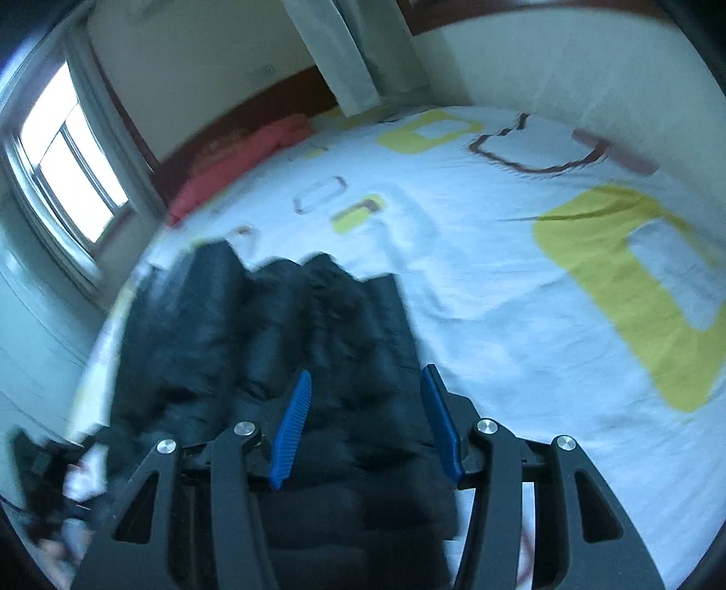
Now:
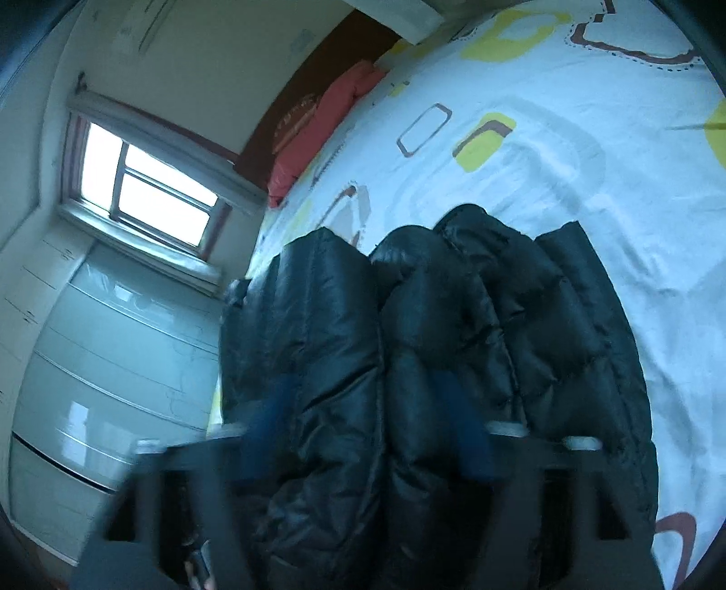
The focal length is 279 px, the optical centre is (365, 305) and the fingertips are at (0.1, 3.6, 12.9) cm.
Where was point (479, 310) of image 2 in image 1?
[311, 316]
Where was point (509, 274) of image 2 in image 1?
[333, 297]
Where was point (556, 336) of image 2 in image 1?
[357, 331]
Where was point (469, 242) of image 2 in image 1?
[315, 277]
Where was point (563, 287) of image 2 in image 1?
[367, 307]
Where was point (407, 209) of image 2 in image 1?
[283, 253]
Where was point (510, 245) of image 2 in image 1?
[340, 281]
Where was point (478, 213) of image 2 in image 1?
[326, 258]
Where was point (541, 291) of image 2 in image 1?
[352, 308]
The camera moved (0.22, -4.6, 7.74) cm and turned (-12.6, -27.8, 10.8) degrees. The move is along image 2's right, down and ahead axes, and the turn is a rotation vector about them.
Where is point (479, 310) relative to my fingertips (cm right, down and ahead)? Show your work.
Same point in image 1: (311, 316)
Lens distortion: small
Corrected for the turn = (311, 316) rotated by (12.6, 27.8, -10.8) degrees = (446, 250)
Parallax in y = 250 - 310 = -60 px
Pixels from centre = 250 - 305 = -55 px
Depth = (focal length × move down - pixels from centre × move ahead) / parallax = (279 × (-4.6) - (-55) × 7.74) / (-60) = (-1283.4 - (-425.7)) / (-60) = -857.7 / (-60) = 14.3 cm
Right of the camera ≈ 6.1 cm
Down from the camera ≈ 0.3 cm
Offset = (right, down, depth) - fingertips = (6.1, 0.3, 14.3) - (0.1, 3.6, 12.9) = (6.0, -3.3, 1.4) cm
Between the fingers? no
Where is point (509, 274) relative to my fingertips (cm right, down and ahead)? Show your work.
Same point in image 1: (333, 297)
Lens distortion: too large to triangulate
Depth ≈ 13.7 cm
Right of the camera ≈ 7.9 cm
Down from the camera ≈ -1.7 cm
Offset = (right, down, depth) - fingertips = (7.9, -1.7, 13.7) - (0.1, 3.6, 12.9) = (7.8, -5.3, 0.8) cm
Between the fingers? no
